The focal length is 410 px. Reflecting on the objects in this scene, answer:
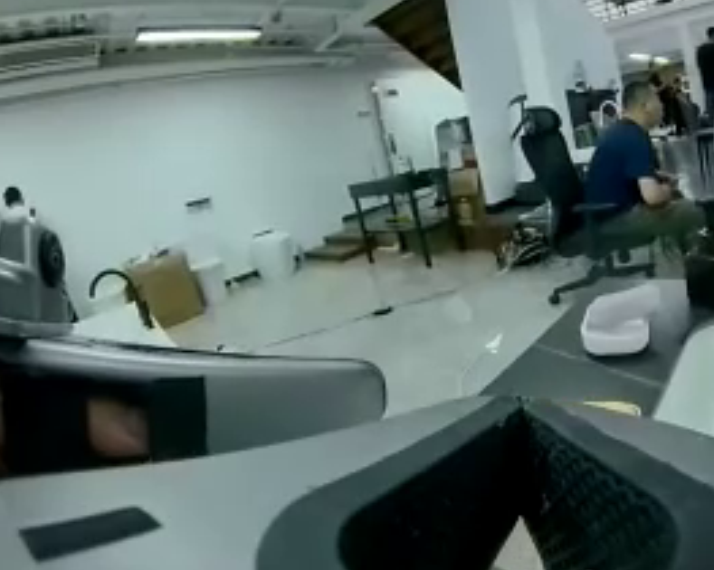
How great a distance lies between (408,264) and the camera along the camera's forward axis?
4.010m

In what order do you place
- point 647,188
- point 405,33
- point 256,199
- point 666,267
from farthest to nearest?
point 256,199, point 405,33, point 666,267, point 647,188

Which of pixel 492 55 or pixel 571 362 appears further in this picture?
pixel 492 55

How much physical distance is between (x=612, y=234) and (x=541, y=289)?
737mm

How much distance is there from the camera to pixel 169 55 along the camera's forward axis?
4.381 meters

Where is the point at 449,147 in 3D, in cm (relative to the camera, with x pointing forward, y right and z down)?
(468.9, 103.8, -163.2)

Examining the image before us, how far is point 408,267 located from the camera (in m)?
3.898

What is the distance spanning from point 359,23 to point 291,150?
76.12 inches

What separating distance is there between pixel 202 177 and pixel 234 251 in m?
0.952

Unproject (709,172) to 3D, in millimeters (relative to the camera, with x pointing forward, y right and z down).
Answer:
(2453, 2856, -855)

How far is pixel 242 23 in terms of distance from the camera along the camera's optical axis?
4.034 m

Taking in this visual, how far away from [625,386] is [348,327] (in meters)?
2.624

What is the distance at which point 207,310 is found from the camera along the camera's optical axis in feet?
14.835

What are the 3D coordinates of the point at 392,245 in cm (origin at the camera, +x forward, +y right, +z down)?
(486.7, 39.4, -45.0)

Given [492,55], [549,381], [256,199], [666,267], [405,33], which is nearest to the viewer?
[549,381]

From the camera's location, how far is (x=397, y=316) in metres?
2.865

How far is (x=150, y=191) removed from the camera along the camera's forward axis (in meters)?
4.796

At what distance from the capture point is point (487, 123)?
344.2cm

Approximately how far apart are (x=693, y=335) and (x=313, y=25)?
17.684ft

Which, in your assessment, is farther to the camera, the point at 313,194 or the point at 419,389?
the point at 313,194

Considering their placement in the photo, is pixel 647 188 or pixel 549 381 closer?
pixel 549 381

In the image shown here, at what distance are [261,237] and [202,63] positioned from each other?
212.2cm

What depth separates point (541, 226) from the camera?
2954 millimetres
